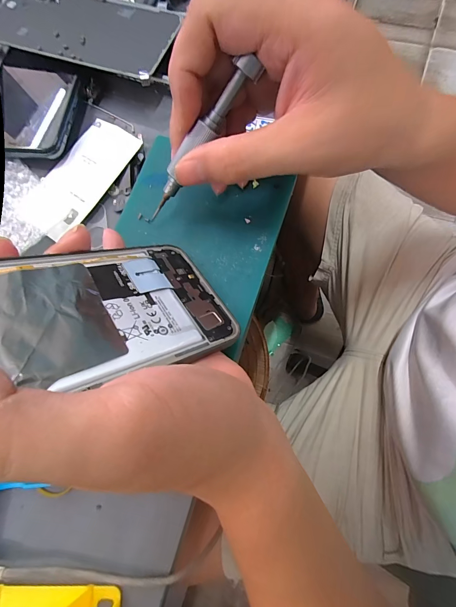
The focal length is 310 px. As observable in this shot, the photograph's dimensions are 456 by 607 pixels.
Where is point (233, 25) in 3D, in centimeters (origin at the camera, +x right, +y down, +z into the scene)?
(0.2, -12.0, 13.2)

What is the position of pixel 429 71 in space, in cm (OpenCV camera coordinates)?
(70.7, -81.2, 107.6)

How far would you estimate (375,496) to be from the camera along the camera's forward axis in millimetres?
353

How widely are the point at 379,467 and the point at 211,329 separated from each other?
328mm

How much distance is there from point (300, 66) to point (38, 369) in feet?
0.56

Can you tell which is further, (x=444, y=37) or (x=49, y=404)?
(x=444, y=37)

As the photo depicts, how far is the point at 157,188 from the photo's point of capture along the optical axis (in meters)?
0.22

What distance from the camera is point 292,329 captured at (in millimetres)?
915

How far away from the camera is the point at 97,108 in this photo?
0.840ft

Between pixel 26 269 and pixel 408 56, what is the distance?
1496mm

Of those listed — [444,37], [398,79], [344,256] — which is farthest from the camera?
[444,37]

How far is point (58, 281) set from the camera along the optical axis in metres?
0.14

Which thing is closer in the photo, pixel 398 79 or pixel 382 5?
pixel 398 79

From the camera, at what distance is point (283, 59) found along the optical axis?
14.1 centimetres

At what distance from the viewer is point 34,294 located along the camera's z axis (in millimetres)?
128

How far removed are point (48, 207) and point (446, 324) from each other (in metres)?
0.39

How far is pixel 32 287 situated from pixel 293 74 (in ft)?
0.50

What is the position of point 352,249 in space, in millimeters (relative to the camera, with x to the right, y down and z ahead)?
(181, -78, 447)

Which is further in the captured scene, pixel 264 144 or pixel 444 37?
pixel 444 37

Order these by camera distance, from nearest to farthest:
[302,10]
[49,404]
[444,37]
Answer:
[49,404]
[302,10]
[444,37]

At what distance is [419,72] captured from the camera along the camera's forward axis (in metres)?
1.12

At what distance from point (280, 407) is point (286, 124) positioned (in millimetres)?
401

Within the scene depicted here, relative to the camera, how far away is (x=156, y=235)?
0.21m
